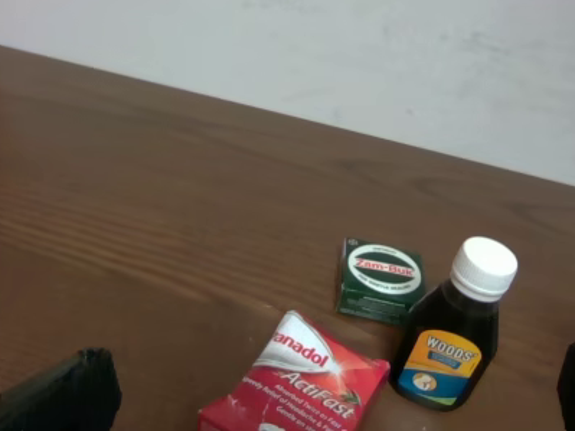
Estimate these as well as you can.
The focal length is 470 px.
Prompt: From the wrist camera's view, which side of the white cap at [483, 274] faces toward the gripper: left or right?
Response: Left

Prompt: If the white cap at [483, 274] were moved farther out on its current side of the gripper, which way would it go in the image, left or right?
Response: Right

